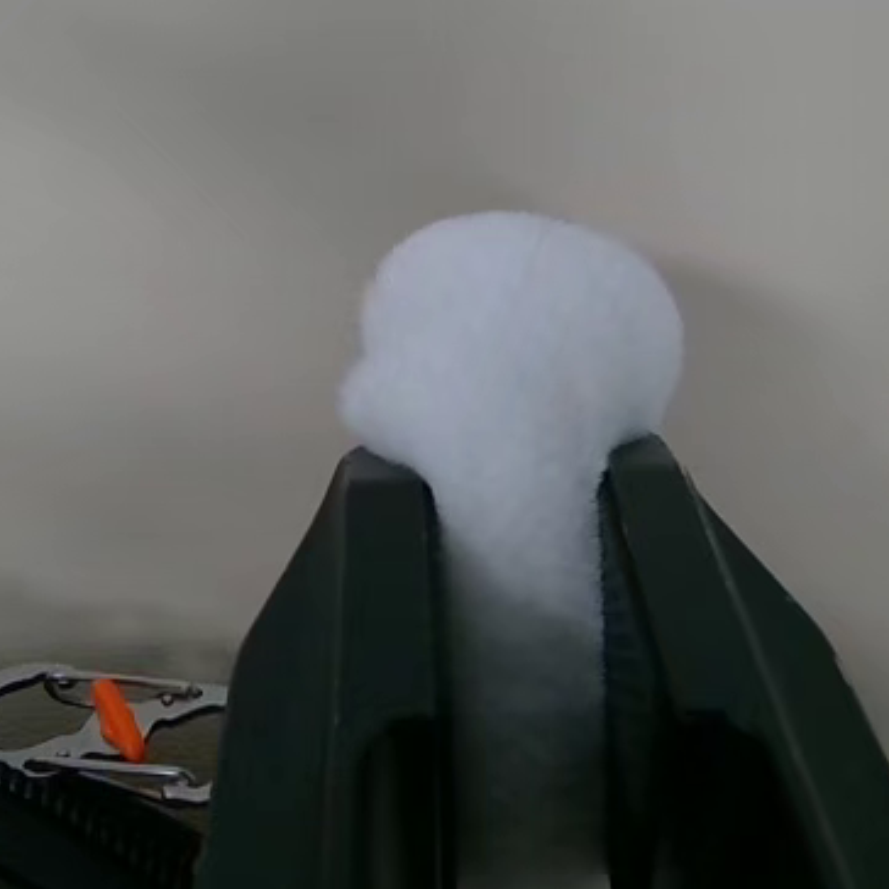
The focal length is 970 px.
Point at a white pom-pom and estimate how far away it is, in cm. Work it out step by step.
Pixel: (523, 340)
Edges: (459, 801), (530, 217)
Apparent size = √((530 − 459)² + (801 − 217)²) = 588 px
Actual size ≈ 4.8 cm
Depth = focal length × actual size ÷ apparent size = 970 × 4.8 ÷ 588 = 7.9 cm
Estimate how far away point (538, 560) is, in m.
0.071
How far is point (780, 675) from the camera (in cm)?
6.1
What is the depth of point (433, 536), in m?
0.069
